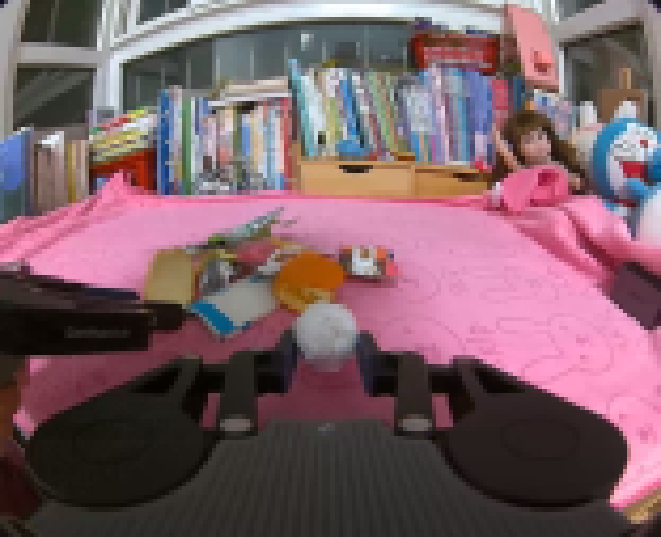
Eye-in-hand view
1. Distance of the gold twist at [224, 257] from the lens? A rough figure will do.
~0.26 m
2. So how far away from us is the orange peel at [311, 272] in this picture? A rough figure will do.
~0.23 m
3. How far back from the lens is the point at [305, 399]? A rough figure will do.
~0.15 m
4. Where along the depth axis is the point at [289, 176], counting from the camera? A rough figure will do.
~0.67 m
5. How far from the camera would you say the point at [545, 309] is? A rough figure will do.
~0.22 m
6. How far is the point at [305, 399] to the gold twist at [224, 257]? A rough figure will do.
~0.15 m
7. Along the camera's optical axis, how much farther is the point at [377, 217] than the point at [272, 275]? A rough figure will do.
~0.25 m
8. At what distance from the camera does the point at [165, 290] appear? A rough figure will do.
~0.23 m
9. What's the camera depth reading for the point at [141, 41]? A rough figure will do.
~0.70 m
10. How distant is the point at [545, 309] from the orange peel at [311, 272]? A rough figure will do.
~0.21 m
